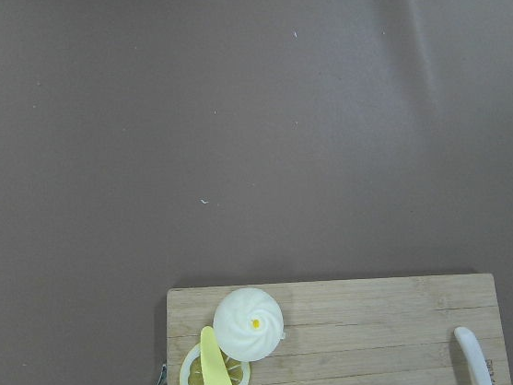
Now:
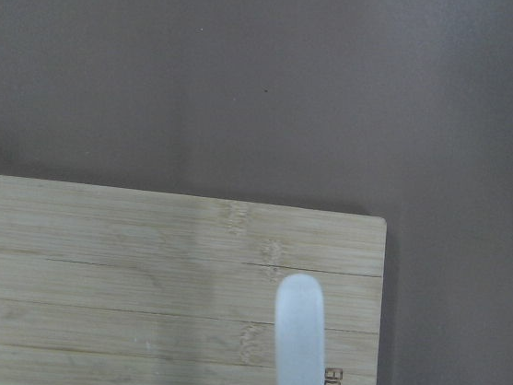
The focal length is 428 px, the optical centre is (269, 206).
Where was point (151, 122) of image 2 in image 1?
[358, 238]
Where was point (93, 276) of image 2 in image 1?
[360, 331]
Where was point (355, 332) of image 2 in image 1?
[492, 338]
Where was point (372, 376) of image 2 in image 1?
[505, 360]
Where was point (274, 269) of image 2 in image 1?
[447, 311]
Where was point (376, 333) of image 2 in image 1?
[502, 337]
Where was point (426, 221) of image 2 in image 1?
[506, 271]
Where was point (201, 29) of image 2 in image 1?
[371, 180]
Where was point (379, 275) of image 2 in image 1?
[496, 305]
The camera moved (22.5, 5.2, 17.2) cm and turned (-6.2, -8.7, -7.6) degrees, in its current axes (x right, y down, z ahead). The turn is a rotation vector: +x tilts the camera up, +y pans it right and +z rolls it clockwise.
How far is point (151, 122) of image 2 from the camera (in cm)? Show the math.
Match in image 1: (358, 238)
Lens distortion: small
With the camera's turn undone = (358, 238) rotated by (6.2, 8.7, 7.6) degrees = (426, 208)
Disparity in x = 426 - 151 = 275 px
Pixels from centre = 426 - 269 = 157 px
Depth = (focal length * move right - pixels from centre * move ahead) / disparity = (428 * 22.5 - 157 * 17.2) / 275 = (9630 - 2700.4) / 275 = 6929.6 / 275 = 25.2 cm
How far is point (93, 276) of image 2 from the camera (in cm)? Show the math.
Match in image 1: (360, 331)
Lens distortion: small
With the camera's turn undone = (360, 331) rotated by (6.2, 8.7, 7.6) degrees = (412, 302)
Disparity in x = 412 - 93 = 319 px
Pixels from centre = 412 - 269 = 143 px
Depth = (focal length * move right - pixels from centre * move ahead) / disparity = (428 * 22.5 - 143 * 17.2) / 319 = (9630 - 2459.6) / 319 = 7170.4 / 319 = 22.5 cm
